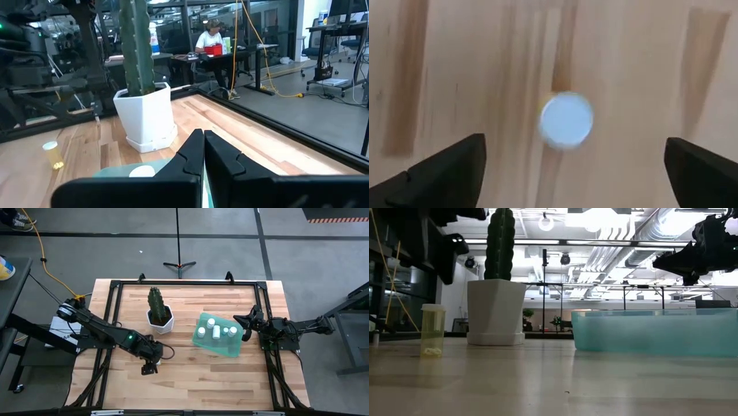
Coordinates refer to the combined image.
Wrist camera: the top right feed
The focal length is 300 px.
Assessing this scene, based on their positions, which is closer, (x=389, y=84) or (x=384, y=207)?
(x=384, y=207)

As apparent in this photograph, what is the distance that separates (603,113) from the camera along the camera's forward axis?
0.227 metres

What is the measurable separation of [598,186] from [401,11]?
191mm

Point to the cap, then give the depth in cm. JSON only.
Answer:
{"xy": [566, 120], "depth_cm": 15.8}

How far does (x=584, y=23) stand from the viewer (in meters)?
0.222

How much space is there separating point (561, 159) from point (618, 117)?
0.178 ft

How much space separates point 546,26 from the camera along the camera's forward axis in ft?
0.718

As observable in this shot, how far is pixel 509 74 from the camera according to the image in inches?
8.53

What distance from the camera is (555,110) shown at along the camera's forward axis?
6.22 inches

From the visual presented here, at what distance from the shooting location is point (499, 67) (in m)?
0.216

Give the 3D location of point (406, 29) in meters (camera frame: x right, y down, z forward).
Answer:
(-0.103, -0.052, 0.206)

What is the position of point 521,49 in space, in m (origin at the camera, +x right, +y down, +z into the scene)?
(-0.024, -0.040, 0.217)

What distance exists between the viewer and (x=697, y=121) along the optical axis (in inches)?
9.37

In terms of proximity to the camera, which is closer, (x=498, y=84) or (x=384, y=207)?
(x=384, y=207)

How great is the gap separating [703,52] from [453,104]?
198 mm

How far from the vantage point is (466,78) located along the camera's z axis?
21.3cm

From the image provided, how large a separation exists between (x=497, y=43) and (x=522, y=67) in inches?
0.99

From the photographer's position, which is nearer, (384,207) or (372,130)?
(384,207)
